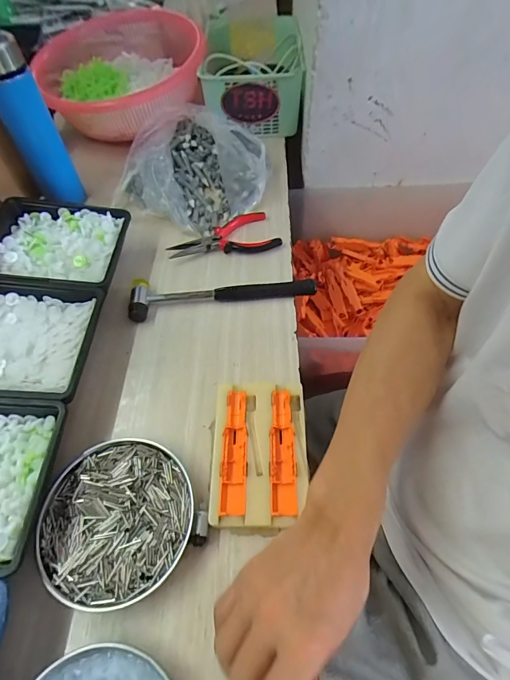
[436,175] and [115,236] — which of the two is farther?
[436,175]

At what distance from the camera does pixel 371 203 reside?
2.468 feet

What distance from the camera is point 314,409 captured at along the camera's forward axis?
1.766ft

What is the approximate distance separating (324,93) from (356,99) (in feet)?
0.172

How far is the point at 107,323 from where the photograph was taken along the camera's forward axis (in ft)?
1.575

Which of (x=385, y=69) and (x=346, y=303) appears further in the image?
(x=346, y=303)

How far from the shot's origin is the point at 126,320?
483mm

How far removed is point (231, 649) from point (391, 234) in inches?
29.38

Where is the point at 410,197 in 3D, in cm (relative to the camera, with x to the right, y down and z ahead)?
(30.2, -27.7, 73.6)

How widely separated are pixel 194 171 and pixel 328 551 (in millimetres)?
581

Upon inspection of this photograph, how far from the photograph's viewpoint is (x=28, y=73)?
19.21 inches

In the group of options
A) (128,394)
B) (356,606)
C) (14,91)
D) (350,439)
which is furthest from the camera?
(14,91)

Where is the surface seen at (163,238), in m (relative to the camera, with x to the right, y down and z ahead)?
(-0.132, -0.147, 0.550)

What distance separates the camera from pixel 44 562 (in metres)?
0.317

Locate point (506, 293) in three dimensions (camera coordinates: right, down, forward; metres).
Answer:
(0.182, -0.034, 0.274)

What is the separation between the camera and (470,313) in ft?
1.018

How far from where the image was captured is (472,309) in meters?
0.307

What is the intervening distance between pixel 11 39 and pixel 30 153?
0.460ft

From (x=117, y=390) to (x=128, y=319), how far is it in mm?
96

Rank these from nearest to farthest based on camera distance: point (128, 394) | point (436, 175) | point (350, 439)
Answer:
point (350, 439) < point (128, 394) < point (436, 175)

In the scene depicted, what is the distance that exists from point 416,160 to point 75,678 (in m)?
0.822

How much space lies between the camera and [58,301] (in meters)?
0.444
